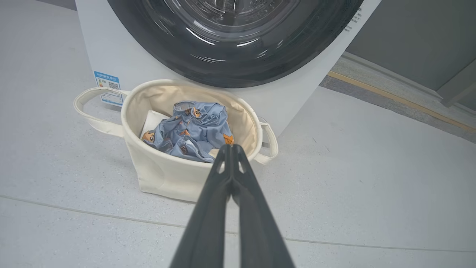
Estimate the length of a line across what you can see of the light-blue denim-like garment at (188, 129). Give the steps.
True size ≈ 17.9 cm
Edges: (157, 126), (232, 134)
Apparent size = √((232 - 157)² + (134 - 126)²) = 75 px
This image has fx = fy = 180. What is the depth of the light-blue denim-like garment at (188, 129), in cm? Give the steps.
Depth = focal length × true size / apparent size = 180 × 17.9 / 75 = 43.0 cm
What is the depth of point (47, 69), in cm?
63.5
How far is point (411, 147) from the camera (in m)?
1.10
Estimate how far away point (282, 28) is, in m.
0.39
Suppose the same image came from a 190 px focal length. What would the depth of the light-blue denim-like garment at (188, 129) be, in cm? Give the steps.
Depth = focal length × true size / apparent size = 190 × 17.9 / 75 = 45.3 cm
